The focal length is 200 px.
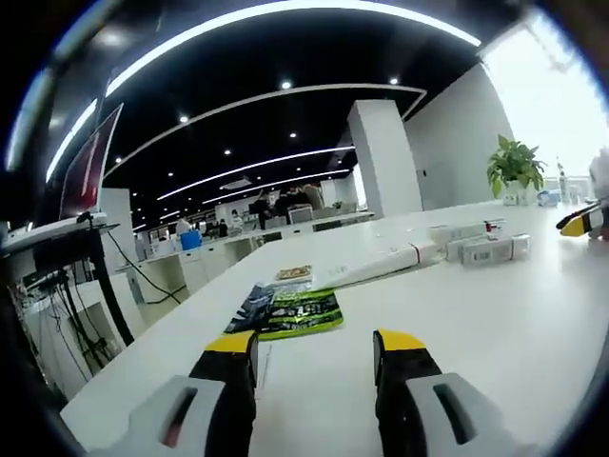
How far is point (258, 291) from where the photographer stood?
0.931 feet

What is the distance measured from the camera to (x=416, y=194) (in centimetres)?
247.2

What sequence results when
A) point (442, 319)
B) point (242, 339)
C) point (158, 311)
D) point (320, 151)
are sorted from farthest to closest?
point (320, 151) → point (158, 311) → point (442, 319) → point (242, 339)

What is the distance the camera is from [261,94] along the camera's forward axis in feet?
7.019

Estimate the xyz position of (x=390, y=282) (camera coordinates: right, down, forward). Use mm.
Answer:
(96, 53, 235)

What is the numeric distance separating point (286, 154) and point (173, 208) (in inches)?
130.35

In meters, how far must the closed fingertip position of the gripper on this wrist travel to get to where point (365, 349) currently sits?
0.050

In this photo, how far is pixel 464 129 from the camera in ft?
5.986

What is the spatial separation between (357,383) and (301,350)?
57 millimetres

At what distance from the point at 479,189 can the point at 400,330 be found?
2.840 metres

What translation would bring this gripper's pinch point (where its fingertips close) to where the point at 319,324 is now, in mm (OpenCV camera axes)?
(8, 25, 46)

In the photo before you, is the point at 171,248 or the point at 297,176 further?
the point at 297,176

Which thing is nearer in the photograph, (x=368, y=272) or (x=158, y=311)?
(x=368, y=272)

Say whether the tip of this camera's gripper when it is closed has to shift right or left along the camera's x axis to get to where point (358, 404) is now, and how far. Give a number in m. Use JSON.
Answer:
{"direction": "right", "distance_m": 0.027}

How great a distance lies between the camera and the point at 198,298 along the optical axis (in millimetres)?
301

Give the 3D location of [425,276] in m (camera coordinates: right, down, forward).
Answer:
(0.140, 0.046, 0.220)

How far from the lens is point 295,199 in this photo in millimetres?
3375

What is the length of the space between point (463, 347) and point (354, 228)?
83.3 centimetres

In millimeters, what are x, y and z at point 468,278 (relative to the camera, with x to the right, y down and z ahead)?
(177, 44, 176)

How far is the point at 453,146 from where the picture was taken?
2.144 metres

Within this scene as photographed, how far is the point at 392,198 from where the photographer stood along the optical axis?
97.43 inches

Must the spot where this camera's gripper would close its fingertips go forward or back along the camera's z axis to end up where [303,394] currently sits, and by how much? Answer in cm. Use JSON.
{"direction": "back", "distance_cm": 3.0}

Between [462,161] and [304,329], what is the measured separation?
10.017 feet

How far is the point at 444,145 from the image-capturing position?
2.306 metres

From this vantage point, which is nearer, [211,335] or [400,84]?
[211,335]

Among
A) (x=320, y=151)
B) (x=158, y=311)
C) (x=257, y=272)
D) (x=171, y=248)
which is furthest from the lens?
(x=320, y=151)

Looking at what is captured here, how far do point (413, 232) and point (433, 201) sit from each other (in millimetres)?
3033
